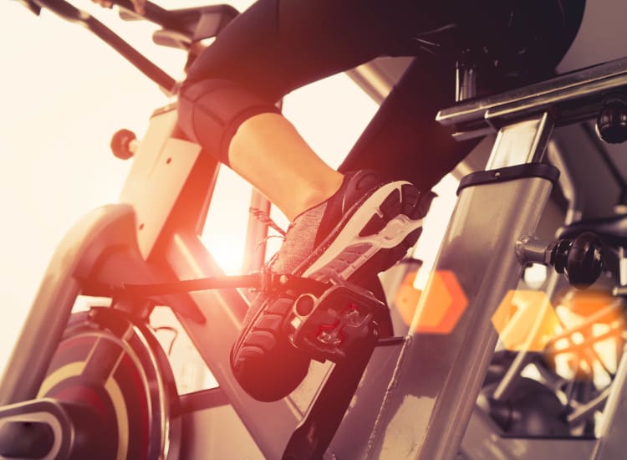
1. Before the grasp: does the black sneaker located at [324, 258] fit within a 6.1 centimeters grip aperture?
no
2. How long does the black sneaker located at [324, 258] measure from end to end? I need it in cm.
I'd say 25.8 centimeters.
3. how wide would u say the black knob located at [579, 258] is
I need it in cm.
About 4.7 centimeters across.
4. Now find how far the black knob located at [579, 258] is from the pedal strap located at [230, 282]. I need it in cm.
The distance is about 33.8 centimeters.
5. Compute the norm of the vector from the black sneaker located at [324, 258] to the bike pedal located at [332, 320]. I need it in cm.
Roughly 7.7 centimeters.
